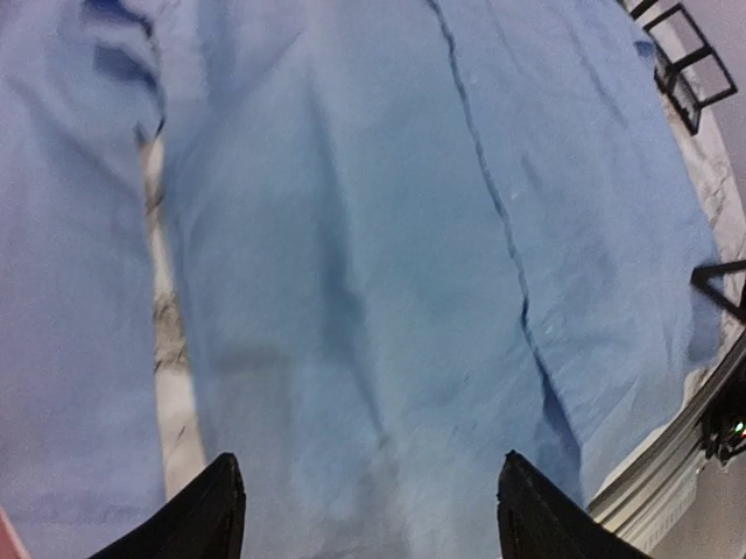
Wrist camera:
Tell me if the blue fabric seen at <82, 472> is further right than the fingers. no
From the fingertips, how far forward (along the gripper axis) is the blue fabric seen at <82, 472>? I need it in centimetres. 2.7
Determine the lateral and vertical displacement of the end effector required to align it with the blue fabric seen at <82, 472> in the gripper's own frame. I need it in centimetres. left by 14.2, then down by 6.3
